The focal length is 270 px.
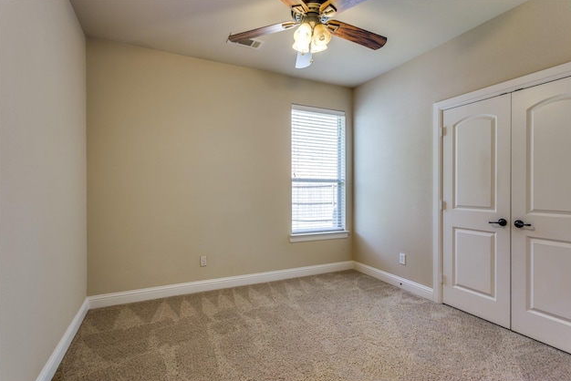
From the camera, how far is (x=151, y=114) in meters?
3.04

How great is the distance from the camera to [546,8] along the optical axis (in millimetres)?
2125

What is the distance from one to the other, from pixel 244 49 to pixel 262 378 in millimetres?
3056

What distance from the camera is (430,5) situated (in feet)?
7.46

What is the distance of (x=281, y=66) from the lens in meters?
3.44

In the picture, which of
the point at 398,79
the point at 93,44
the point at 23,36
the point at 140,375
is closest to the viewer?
the point at 23,36

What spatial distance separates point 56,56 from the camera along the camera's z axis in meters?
1.97

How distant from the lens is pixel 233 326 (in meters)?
2.44

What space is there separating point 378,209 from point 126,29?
3.51m

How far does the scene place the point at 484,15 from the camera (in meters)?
2.42

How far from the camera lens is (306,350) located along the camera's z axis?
2083 millimetres

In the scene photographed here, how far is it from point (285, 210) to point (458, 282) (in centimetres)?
212

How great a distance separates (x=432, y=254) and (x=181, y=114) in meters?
3.25

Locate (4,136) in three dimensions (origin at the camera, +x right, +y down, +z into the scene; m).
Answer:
(-1.31, -0.25, 1.28)

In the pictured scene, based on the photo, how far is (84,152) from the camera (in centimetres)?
271

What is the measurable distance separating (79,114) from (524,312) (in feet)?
14.1

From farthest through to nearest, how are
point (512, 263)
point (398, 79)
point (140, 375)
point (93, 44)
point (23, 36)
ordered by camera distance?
point (398, 79) > point (93, 44) > point (512, 263) > point (140, 375) > point (23, 36)

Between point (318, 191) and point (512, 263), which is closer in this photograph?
point (512, 263)

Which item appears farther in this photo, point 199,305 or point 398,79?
point 398,79

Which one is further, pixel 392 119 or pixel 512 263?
pixel 392 119

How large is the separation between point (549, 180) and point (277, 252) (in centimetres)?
282

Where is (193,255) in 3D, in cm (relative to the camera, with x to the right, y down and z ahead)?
(-108, 77, 323)

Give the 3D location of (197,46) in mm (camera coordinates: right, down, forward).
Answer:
(-945, -1553, 2953)
